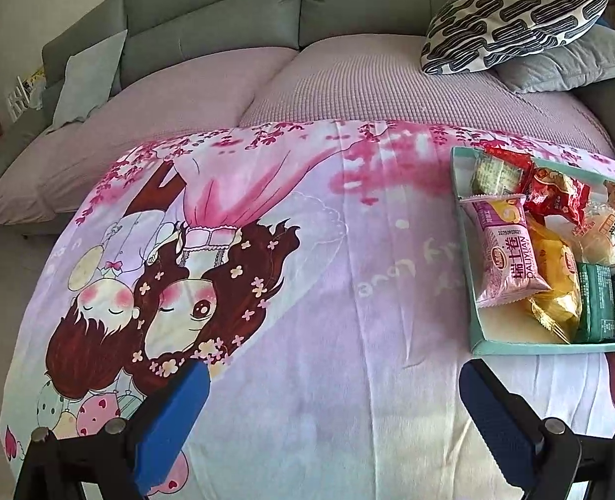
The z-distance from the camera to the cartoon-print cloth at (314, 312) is 24.6 centimeters.
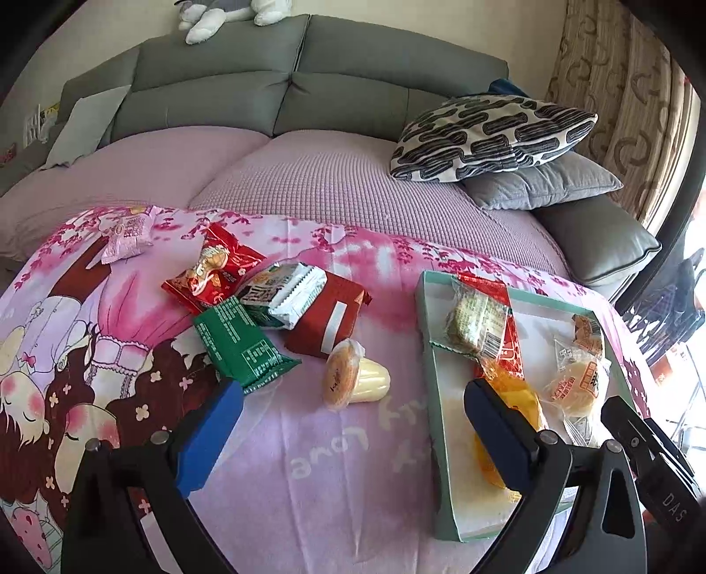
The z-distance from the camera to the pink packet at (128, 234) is 20.6 centimeters.
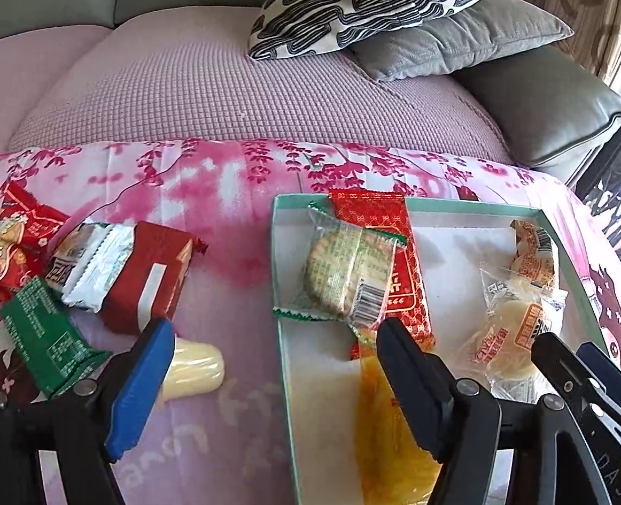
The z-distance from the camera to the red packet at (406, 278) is 21.2 centimeters.
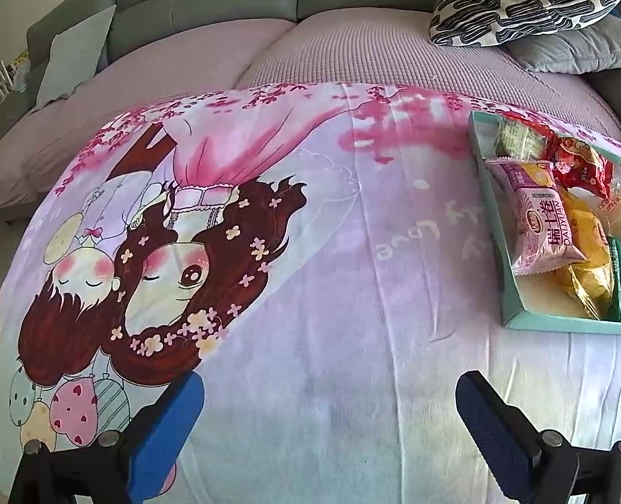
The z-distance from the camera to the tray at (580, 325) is 14.7 centimeters.
